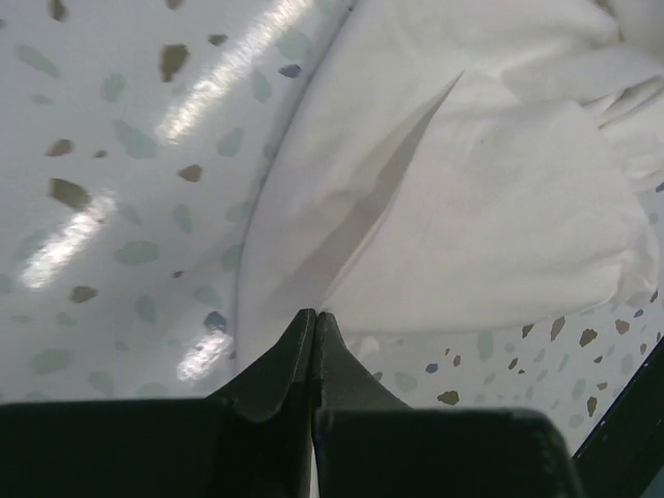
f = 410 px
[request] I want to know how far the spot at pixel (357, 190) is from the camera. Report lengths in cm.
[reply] 23.3cm.
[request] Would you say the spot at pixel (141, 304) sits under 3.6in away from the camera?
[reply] No.
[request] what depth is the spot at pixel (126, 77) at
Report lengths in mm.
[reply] 184mm.
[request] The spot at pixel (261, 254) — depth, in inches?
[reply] 8.6in.
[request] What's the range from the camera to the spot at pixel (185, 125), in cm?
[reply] 19.6cm.
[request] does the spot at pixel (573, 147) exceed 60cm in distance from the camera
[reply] No.
